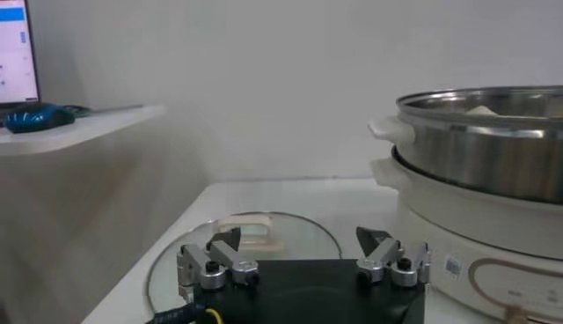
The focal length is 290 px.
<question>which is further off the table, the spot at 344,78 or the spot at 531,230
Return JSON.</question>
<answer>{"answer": "spot at 344,78"}</answer>
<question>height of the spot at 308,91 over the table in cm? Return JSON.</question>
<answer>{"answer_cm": 21.2}</answer>
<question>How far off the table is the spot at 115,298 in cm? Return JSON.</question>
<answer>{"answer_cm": 0.0}</answer>
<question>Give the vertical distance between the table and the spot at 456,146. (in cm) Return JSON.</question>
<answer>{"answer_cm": 19.4}</answer>
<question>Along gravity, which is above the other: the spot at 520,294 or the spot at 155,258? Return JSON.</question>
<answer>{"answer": "spot at 520,294"}</answer>
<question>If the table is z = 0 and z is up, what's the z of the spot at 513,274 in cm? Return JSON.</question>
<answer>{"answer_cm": 7.9}</answer>
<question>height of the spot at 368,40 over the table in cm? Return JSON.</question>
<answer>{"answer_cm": 31.2}</answer>
